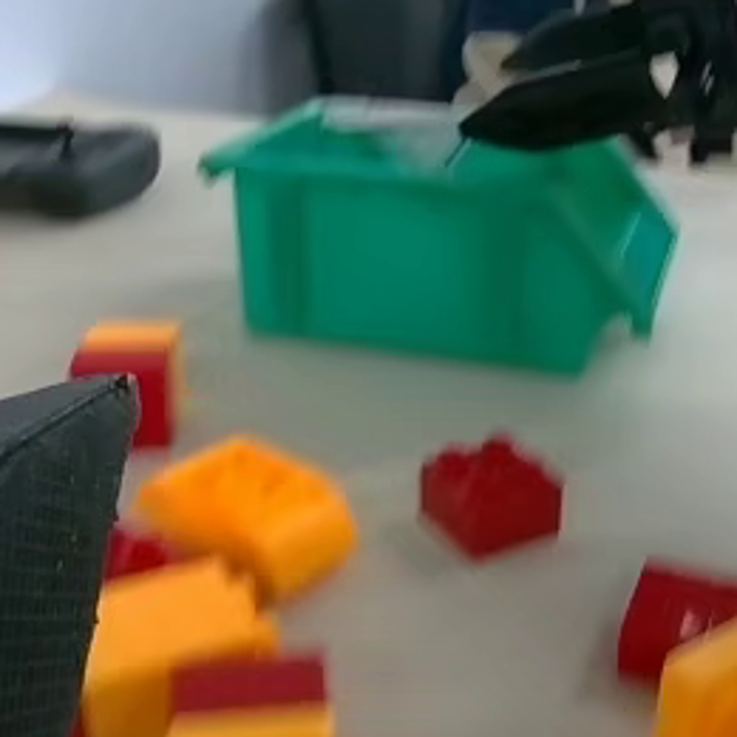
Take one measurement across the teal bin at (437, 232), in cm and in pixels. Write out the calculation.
True span ≈ 18.1 cm
Opposite edges: (236, 205), (666, 263)
Span in the image = √((666 - 236)² + (263 - 205)²) = 434 px
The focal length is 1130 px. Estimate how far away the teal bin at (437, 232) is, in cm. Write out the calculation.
Depth = focal length · true span / span in the image = 1130 · 18.1 / 434 = 47.1 cm
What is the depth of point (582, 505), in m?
0.352
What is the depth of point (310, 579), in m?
0.307
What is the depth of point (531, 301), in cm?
42.9
